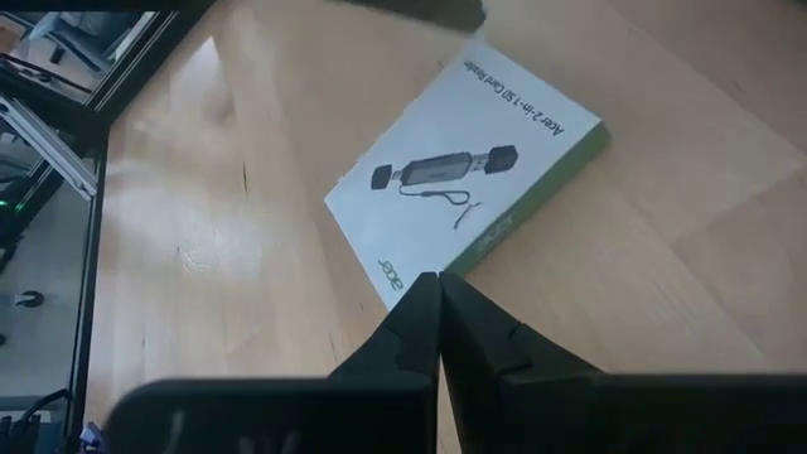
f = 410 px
What's the actual width across the Acer card reader box? Report lengths in cm. Tell me briefly.
The width of the Acer card reader box is 11.2 cm.
How far away does the Acer card reader box sit from the point where this was shot? Report lengths in cm. Tell me briefly.
Looking through the camera, the Acer card reader box is about 17.4 cm away.
